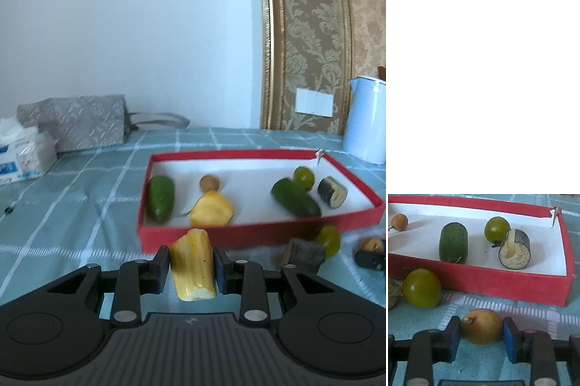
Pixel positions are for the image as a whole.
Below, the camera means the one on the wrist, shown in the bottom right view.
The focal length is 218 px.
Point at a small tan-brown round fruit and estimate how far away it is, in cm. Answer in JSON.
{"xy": [481, 326], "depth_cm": 13.3}
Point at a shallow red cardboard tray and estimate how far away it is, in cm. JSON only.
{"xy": [506, 285], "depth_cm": 19.0}
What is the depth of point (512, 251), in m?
0.229
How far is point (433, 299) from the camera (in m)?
0.179
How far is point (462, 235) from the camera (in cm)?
24.7
